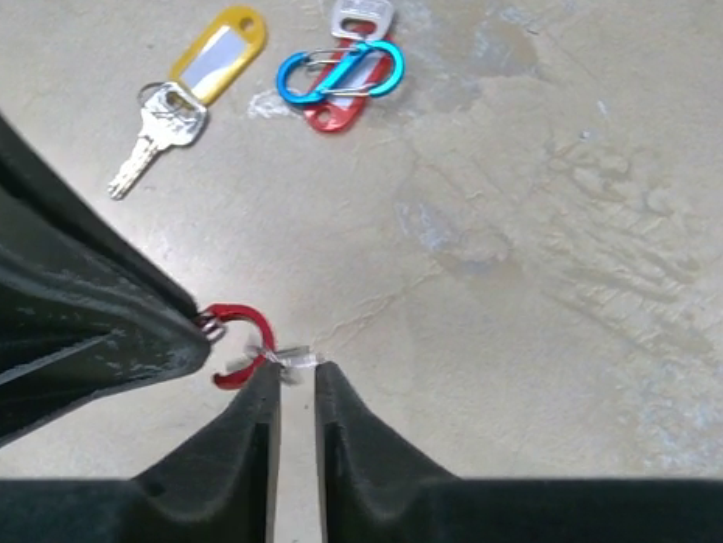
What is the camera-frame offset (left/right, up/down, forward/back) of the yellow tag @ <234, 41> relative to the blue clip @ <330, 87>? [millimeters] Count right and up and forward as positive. -40, 23, 11
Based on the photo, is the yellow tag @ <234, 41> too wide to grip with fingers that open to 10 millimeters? yes
